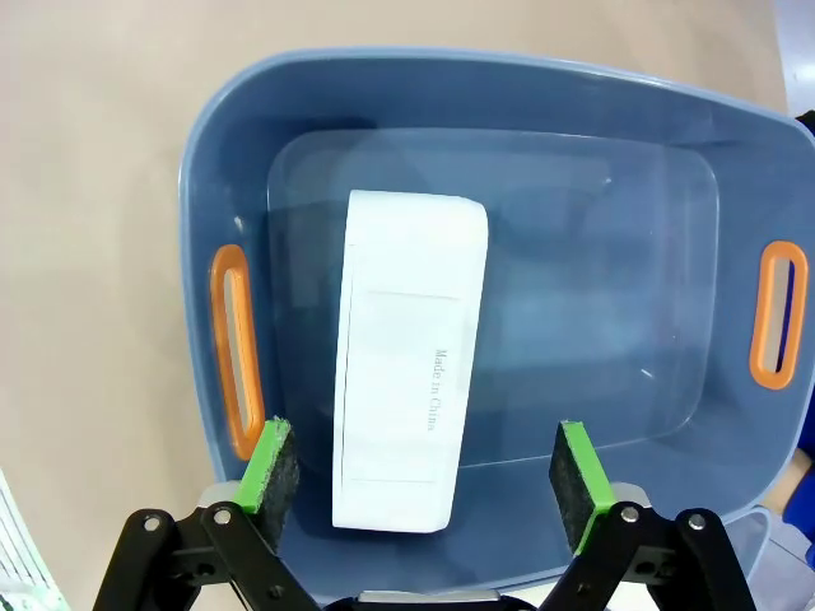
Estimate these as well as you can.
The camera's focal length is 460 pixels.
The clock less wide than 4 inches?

yes

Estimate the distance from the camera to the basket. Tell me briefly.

I'd say 6.1 inches.

